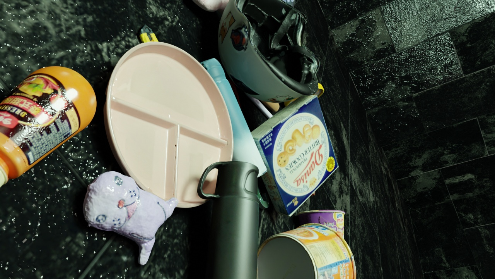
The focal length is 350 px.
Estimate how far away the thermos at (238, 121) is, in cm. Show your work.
Opposite edges: (208, 59), (258, 176)
Physical size parallel to the image plane ~ 22.2 cm
Size in the image = sqrt((258 - 208)**2 + (176 - 59)**2) = 127 px
Distance = focal length * physical size / size in the image = 350 * 22.2 / 127 = 61.2 cm
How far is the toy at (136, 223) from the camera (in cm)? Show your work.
Opposite edges: (88, 185), (161, 224)
Physical size parallel to the image plane ~ 9.0 cm
Size in the image = sqrt((161 - 88)**2 + (224 - 185)**2) = 83 px
Distance = focal length * physical size / size in the image = 350 * 9.0 / 83 = 38.0 cm
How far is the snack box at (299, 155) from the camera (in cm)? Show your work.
Opposite edges: (315, 95), (288, 215)
Physical size parallel to the image plane ~ 25.0 cm
Size in the image = sqrt((315 - 288)**2 + (215 - 95)**2) = 123 px
Distance = focal length * physical size / size in the image = 350 * 25.0 / 123 = 71.1 cm
